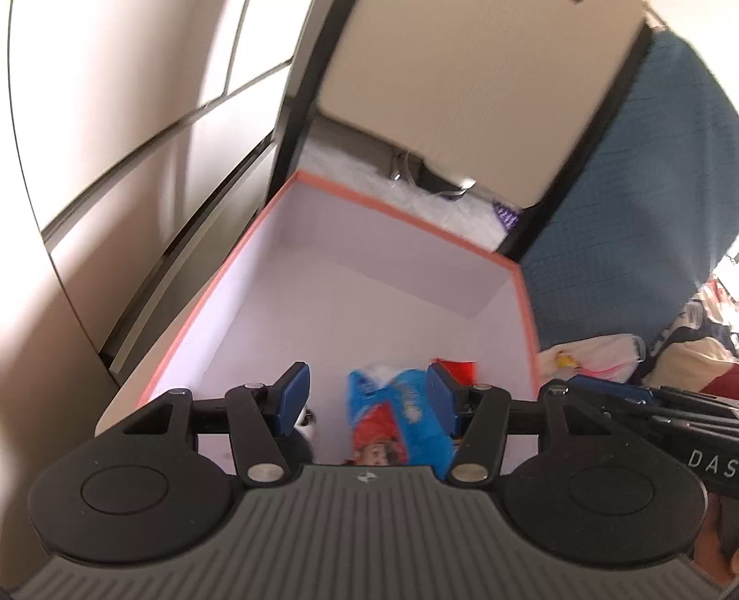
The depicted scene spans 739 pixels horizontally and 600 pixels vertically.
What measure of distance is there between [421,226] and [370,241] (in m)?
0.07

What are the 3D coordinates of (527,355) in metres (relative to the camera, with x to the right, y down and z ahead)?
(0.168, 0.066, 0.343)

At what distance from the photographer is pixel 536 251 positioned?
0.41 metres

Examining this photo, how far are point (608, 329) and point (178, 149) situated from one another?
710 mm

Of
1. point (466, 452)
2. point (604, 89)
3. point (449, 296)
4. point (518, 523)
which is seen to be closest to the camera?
point (518, 523)

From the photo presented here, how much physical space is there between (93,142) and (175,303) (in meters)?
0.41

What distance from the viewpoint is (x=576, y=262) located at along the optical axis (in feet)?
1.34

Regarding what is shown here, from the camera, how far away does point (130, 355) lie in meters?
0.43

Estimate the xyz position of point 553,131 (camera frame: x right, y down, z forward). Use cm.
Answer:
(21.4, -18.9, 33.5)

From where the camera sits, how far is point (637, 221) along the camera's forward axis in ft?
1.17

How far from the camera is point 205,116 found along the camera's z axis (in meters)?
0.43

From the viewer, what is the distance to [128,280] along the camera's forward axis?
39.6cm

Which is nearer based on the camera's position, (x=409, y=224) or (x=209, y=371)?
(x=209, y=371)

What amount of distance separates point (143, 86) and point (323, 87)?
20.8cm

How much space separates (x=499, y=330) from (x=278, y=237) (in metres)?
0.30

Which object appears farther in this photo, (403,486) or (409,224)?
(409,224)

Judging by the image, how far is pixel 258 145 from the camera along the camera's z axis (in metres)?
0.82

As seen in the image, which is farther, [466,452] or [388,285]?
[388,285]

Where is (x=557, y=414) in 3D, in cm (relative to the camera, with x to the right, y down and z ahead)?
(5.0, 3.3, 8.0)

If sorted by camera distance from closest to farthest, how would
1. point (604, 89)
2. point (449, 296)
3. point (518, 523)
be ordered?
point (518, 523) → point (604, 89) → point (449, 296)

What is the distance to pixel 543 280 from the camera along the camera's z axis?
0.43 meters

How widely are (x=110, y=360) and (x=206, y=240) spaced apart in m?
0.33

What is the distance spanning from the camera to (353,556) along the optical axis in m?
0.04
